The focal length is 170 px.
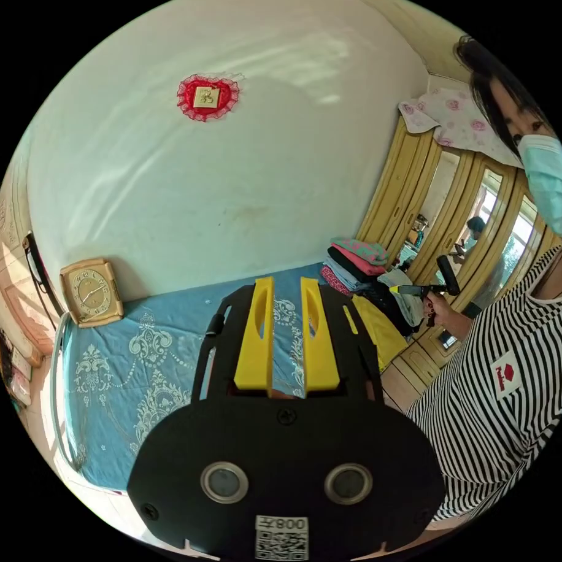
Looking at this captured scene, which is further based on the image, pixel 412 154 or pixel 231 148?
pixel 412 154

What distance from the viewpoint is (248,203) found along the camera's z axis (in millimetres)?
1027

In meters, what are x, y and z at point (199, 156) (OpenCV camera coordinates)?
(-0.417, -0.630, 0.687)

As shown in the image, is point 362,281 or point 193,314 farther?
point 362,281

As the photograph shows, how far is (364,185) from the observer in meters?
1.39

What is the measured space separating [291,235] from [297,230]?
0.07 metres

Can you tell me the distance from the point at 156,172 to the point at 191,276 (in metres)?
0.72

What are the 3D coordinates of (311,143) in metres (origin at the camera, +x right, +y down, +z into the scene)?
(0.196, -0.902, 0.917)

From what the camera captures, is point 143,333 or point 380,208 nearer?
point 143,333

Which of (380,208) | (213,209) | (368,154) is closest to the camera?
(213,209)

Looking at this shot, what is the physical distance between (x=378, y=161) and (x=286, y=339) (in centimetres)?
176.1

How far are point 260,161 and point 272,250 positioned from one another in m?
0.69

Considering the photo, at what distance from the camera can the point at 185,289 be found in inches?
46.29

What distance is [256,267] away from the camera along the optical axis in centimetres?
142.8

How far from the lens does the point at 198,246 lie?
1035 mm

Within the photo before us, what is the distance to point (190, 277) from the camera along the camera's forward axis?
3.749 ft

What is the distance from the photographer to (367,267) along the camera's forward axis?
50.43 inches

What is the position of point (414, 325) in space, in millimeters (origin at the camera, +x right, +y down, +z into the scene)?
(917, 300, 947)

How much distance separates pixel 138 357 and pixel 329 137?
1.84 meters

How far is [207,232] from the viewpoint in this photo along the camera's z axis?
39.75 inches

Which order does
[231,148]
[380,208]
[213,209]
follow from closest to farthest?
[231,148] < [213,209] < [380,208]

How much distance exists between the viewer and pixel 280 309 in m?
1.24

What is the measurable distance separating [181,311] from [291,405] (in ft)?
3.91
